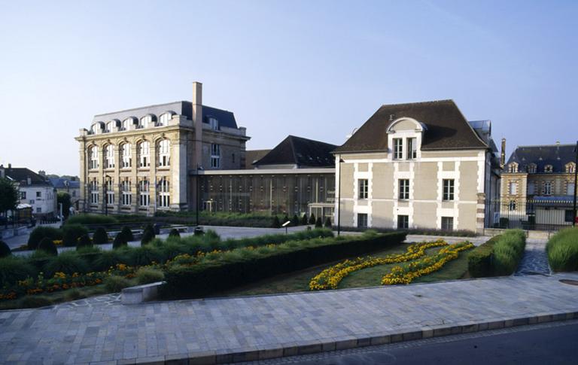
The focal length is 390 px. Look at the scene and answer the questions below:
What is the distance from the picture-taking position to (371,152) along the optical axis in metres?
32.6

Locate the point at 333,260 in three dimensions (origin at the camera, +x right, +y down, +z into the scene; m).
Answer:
(2.00, 3.47, 17.53)

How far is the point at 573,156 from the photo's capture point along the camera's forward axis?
62.3m

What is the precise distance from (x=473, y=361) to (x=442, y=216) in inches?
957

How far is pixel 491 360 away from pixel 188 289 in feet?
24.9

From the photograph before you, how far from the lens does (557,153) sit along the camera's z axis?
63.9m

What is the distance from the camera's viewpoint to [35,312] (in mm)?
9383

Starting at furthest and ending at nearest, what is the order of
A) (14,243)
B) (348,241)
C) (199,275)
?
(14,243)
(348,241)
(199,275)

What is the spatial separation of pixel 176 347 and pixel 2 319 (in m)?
4.54

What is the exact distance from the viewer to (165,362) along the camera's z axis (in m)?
6.98

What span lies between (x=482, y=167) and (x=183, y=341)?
2657 centimetres

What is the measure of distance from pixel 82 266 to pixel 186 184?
34330mm

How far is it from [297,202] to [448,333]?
3153 cm

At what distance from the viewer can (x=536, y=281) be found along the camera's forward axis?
1381cm

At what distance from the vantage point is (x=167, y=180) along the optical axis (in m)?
48.3

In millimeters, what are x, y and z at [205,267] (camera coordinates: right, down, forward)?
(-2448, 2481, 11438)

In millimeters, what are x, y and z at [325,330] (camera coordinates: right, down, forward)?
(793, 3221, 8516)

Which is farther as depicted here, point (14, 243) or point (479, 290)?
point (14, 243)

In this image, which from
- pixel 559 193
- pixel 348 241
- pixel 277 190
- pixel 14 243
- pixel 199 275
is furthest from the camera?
pixel 559 193

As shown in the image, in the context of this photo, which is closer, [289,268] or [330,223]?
[289,268]

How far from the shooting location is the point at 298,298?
10984 mm

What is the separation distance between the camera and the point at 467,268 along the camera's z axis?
15.4 metres

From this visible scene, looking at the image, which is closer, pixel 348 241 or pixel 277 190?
pixel 348 241
